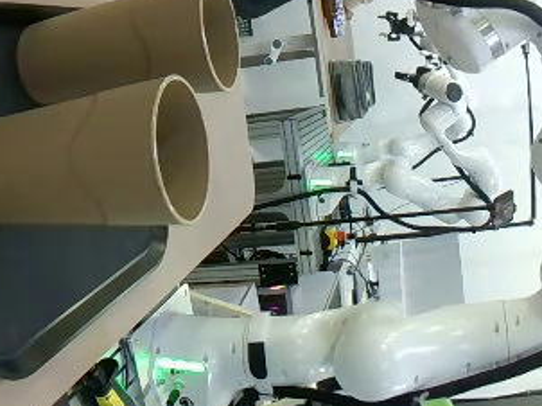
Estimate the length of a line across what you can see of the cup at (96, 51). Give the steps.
True span ≈ 17.0 cm
Edges: (17, 65), (235, 29)
Apparent span = √((235 − 17)² + (65 − 29)²) = 221 px
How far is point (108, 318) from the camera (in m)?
0.588
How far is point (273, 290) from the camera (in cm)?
244.3
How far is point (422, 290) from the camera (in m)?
3.097
